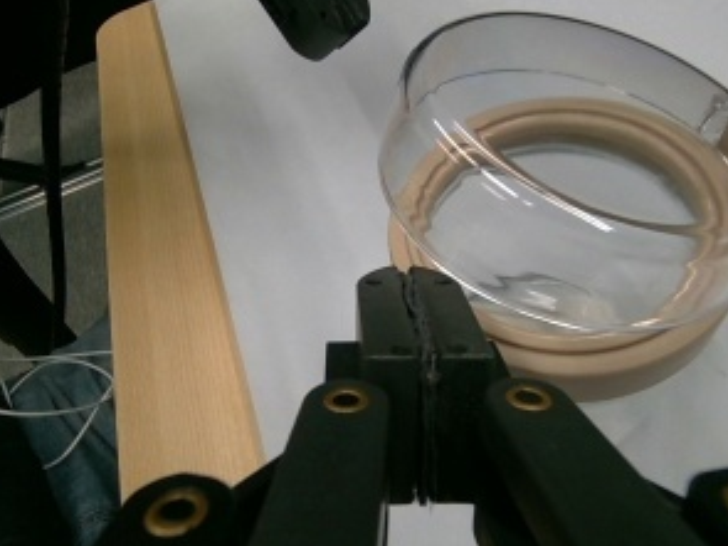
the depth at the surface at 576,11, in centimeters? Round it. About 30 cm.
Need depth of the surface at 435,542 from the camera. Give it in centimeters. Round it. About 18 cm.
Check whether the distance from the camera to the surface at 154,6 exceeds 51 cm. No.
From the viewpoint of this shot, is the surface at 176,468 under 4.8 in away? No.
